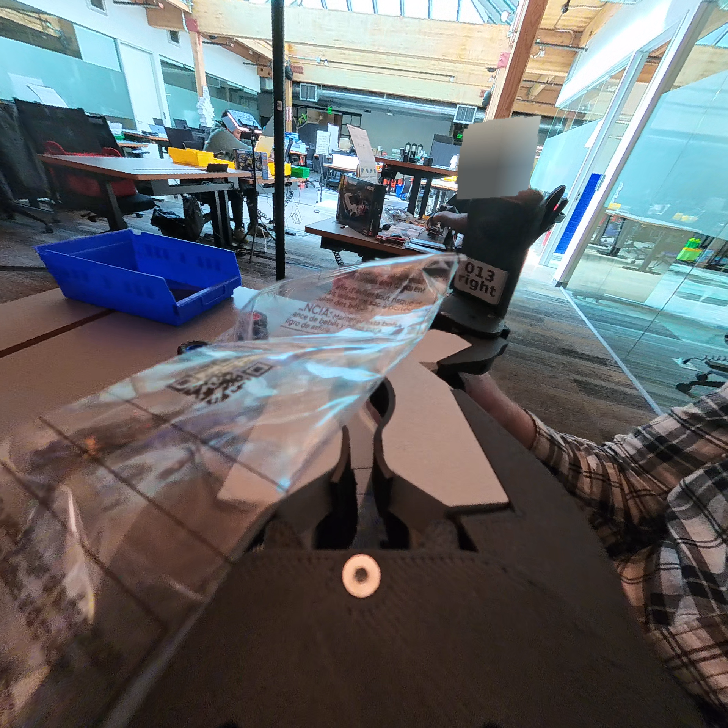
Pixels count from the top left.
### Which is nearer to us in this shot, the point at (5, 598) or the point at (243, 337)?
The point at (5, 598).

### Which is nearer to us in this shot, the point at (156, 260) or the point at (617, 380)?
The point at (156, 260).

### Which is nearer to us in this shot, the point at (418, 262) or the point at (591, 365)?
The point at (418, 262).

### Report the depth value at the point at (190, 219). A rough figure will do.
296 centimetres.

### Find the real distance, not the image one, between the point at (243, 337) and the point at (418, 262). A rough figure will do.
9 centimetres.

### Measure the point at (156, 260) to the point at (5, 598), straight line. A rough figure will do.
88 centimetres.

